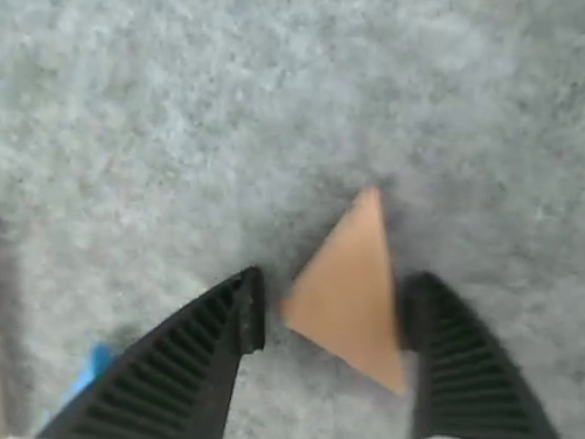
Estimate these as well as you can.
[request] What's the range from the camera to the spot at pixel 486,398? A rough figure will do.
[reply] 9 cm.
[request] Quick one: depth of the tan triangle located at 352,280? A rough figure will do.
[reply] 13 cm.
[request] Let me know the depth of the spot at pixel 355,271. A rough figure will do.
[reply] 13 cm.
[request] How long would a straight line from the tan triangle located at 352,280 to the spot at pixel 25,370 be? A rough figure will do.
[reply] 10 cm.
